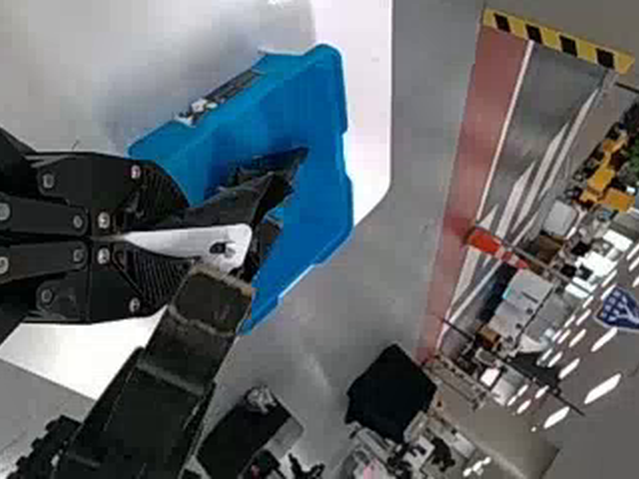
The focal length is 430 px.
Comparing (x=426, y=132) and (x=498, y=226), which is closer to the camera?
(x=426, y=132)

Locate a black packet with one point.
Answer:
(234,208)

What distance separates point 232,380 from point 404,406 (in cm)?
232.4

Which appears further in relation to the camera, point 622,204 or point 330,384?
point 622,204

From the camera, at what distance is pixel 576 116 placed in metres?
5.601

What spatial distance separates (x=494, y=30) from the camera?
103.54 inches

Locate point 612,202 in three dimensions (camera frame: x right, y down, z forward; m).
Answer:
(5.800, -0.734, 8.435)

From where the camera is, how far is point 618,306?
4.068 metres

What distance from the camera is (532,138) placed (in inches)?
181.63

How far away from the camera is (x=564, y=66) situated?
13.295 ft

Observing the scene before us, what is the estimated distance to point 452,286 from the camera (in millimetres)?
5494

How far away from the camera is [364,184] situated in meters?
0.761

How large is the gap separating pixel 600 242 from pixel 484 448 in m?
4.722

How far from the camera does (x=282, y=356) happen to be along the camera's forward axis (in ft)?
9.295

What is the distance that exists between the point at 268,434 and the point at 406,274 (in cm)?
193.3

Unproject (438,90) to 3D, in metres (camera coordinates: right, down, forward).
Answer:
(0.704, -0.882, 2.541)

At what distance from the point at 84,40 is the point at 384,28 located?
0.384 metres

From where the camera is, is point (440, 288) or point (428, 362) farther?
point (428, 362)
